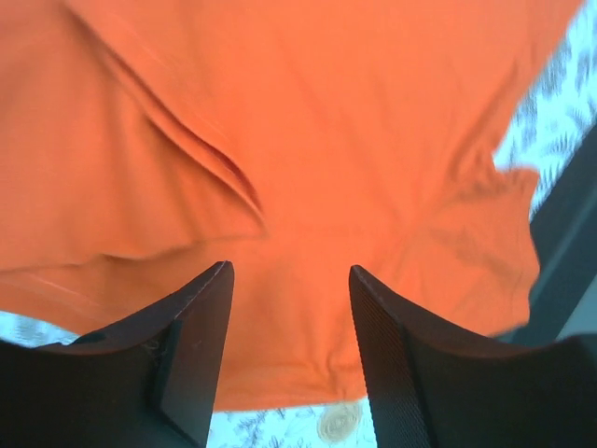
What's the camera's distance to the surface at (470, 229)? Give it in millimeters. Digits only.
288

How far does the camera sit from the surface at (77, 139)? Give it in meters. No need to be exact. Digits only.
0.18

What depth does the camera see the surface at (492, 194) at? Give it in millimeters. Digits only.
286

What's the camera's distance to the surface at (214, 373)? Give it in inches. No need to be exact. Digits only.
5

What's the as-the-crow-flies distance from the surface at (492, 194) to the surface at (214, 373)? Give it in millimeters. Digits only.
258

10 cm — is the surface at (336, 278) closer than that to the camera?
No

